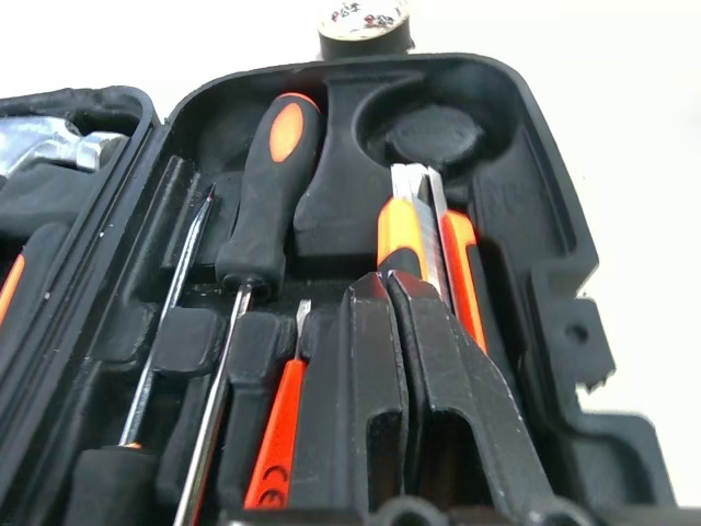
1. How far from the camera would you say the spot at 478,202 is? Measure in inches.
~5 in
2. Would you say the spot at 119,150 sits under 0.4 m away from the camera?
yes
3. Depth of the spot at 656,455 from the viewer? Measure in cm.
~8 cm
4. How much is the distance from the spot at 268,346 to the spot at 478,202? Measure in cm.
~8 cm
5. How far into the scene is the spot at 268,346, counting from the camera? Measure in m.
~0.11 m
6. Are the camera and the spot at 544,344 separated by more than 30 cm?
no
